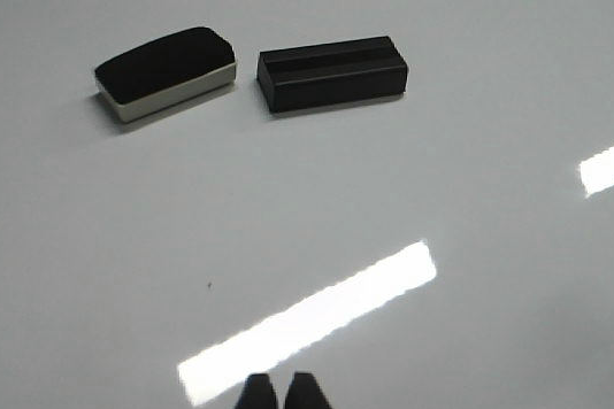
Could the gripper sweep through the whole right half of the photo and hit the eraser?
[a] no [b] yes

a

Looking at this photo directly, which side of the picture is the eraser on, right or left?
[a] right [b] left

b

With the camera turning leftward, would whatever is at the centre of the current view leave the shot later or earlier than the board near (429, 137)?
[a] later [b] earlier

a

